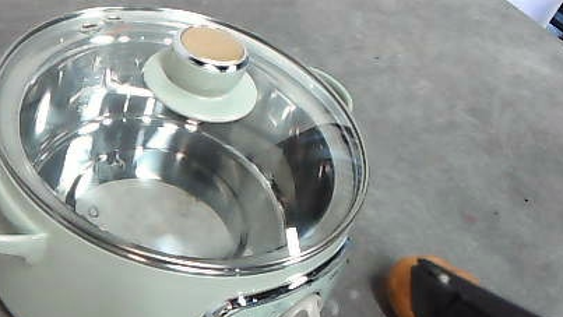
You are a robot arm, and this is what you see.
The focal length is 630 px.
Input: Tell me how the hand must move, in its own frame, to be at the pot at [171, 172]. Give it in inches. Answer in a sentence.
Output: Move the gripper 0.9 inches to the left, 4.9 inches down and 14.5 inches forward.
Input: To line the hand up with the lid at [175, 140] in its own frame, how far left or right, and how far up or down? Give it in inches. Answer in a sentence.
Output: It's 0.7 inches to the left and 3.7 inches down in the gripper's frame.
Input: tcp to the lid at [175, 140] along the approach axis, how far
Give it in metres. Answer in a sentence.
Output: The gripper's remaining advance to be level with the lid at [175, 140] is 0.365 metres.
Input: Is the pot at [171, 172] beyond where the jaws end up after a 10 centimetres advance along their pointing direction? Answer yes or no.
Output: Yes
